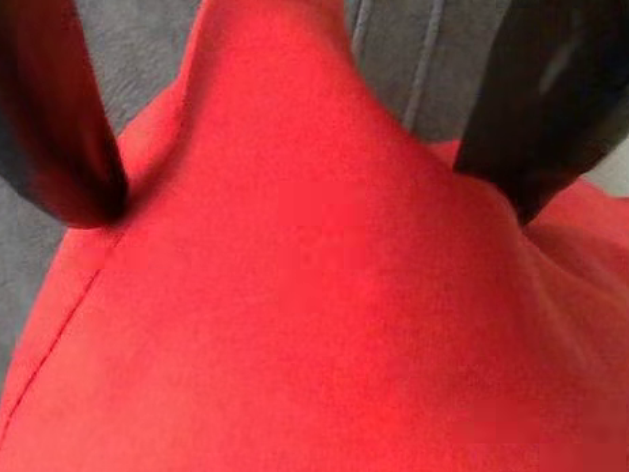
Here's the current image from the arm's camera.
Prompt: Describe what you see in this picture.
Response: A large piece of bright red fabric fills most of the view in front of a grey cloth surface, with dark gripper fingers touching it on the left and right.

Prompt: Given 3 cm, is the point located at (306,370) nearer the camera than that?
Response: No

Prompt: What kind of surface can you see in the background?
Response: It is a grey fabric surface with stitched seams, like sofa upholstery.

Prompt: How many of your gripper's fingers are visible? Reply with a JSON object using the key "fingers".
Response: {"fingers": 2}

